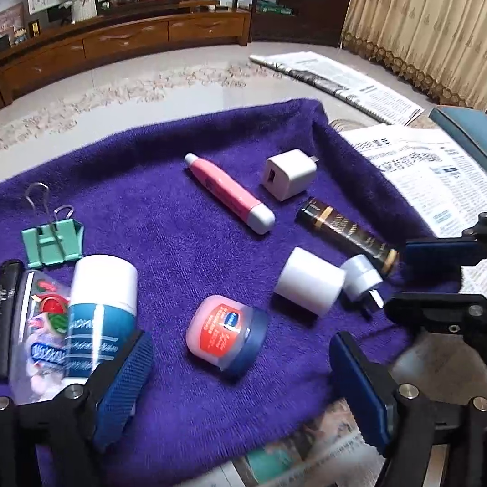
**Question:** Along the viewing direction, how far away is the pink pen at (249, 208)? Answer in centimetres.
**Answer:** 17

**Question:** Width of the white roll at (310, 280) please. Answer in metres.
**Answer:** 0.03

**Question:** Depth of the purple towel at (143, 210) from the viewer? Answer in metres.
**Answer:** 0.18

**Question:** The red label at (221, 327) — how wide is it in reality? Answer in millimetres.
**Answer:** 16

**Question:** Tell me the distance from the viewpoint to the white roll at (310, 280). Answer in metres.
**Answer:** 0.14

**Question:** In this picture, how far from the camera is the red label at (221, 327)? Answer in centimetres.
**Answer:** 13

